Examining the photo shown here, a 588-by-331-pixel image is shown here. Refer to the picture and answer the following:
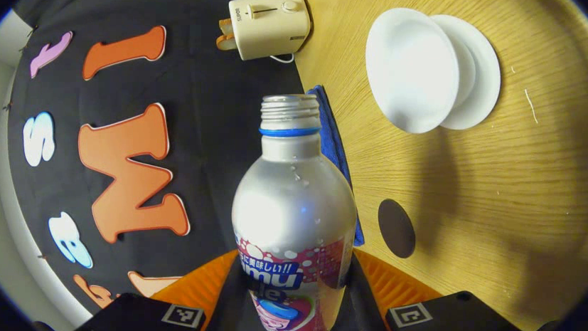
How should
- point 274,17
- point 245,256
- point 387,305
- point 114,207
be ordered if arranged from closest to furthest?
point 387,305, point 245,256, point 274,17, point 114,207

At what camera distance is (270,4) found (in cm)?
30.1

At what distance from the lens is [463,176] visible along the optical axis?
0.130 meters

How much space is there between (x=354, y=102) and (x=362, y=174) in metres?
0.120

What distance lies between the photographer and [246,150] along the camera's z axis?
51.7cm

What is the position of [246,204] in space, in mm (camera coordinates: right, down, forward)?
(-21, 19, 96)

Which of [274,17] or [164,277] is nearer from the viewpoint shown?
[274,17]

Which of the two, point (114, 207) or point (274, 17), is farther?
point (114, 207)

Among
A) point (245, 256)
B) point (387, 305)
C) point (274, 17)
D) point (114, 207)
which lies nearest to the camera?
point (387, 305)

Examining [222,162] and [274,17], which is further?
[222,162]

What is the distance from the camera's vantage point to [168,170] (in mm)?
472

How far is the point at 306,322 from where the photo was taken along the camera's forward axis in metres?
0.104

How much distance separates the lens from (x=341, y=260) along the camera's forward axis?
3.87 inches

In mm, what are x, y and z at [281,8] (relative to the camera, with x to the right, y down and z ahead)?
(-21, -310, 309)

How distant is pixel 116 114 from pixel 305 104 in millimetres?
581

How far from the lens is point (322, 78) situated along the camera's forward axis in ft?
1.311

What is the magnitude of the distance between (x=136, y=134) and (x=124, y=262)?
16.40 inches

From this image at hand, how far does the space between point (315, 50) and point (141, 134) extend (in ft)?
1.466

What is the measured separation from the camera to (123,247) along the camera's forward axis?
1.502 ft

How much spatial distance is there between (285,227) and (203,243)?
0.494 m

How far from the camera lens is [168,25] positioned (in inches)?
17.84

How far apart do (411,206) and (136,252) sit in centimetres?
63.9

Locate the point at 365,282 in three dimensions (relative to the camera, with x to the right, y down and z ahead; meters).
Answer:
(0.036, 0.067, 0.096)
